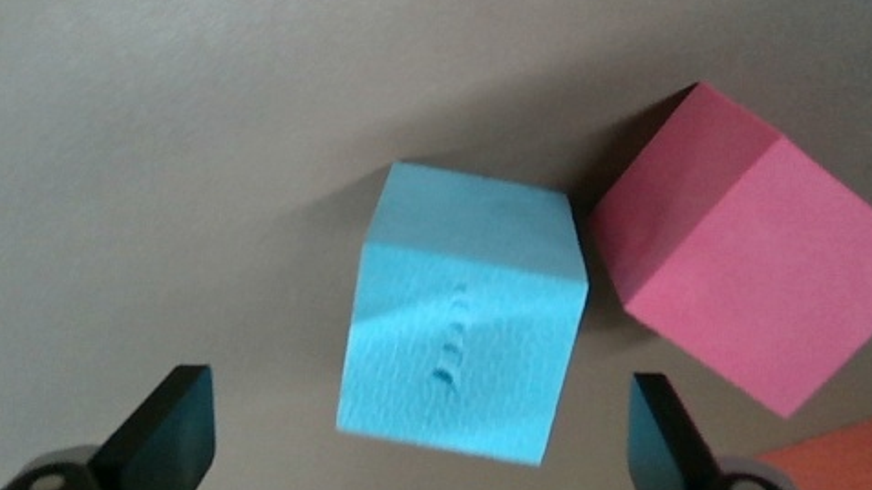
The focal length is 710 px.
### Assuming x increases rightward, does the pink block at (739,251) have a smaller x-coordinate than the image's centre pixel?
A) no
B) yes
A)

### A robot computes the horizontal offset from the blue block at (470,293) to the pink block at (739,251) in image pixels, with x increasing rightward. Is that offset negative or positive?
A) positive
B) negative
A)

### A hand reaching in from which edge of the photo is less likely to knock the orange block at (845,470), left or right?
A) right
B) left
B)

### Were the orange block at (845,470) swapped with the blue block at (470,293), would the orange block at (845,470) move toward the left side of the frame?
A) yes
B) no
A)

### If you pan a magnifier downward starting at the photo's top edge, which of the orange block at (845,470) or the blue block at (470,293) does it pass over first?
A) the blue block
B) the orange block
A)

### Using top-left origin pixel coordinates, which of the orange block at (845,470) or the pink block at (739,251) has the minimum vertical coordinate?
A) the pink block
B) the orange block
A)

